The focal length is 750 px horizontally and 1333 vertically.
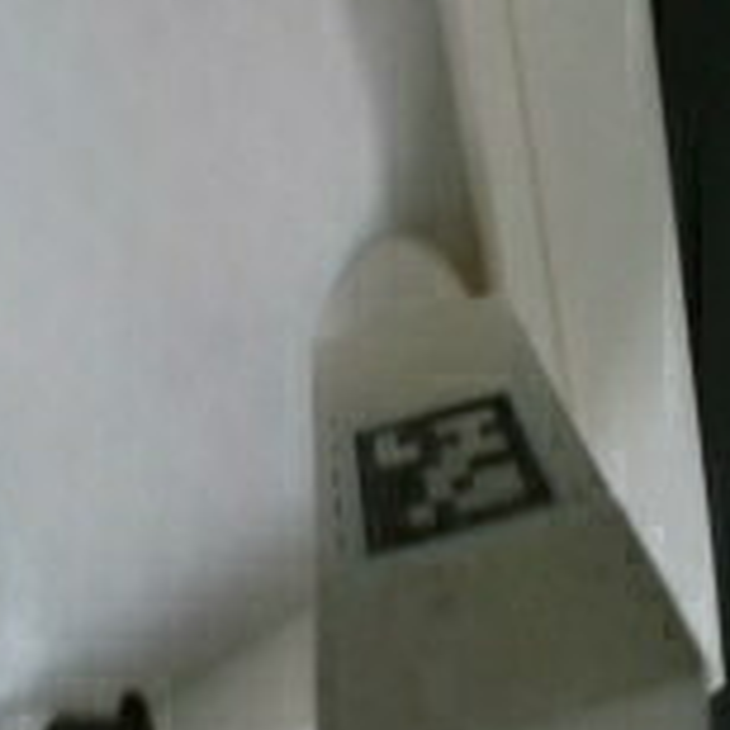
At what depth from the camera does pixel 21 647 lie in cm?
14.8

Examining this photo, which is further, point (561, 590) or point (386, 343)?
point (386, 343)

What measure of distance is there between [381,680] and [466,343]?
0.05 meters

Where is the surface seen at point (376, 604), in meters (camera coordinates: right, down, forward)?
(0.001, 0.013, 0.074)

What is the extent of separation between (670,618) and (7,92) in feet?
0.38

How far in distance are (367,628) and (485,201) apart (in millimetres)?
61

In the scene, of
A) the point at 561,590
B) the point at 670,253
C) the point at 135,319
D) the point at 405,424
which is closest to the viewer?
the point at 561,590

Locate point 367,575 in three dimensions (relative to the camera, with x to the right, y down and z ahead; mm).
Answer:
(0, 12, 78)

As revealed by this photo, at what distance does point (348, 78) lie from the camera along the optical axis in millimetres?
135

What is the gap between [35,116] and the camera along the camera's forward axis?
0.13m

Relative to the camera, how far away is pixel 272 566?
15.0 centimetres

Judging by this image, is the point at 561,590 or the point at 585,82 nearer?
the point at 561,590

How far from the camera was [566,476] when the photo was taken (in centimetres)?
8.0

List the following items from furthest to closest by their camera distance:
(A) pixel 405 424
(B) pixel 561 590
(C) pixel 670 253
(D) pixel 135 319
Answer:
1. (D) pixel 135 319
2. (C) pixel 670 253
3. (A) pixel 405 424
4. (B) pixel 561 590

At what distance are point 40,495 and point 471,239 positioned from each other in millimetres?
85

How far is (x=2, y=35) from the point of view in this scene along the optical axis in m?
0.13

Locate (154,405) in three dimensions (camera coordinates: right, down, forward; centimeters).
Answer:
(-3.9, 0.4, 14.3)

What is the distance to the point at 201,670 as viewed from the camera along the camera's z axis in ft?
0.50

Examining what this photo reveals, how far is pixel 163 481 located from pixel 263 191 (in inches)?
1.45

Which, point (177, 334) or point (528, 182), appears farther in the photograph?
point (177, 334)

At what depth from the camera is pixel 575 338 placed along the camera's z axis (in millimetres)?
120

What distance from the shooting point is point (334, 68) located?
0.14m

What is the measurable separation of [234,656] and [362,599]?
0.273 ft
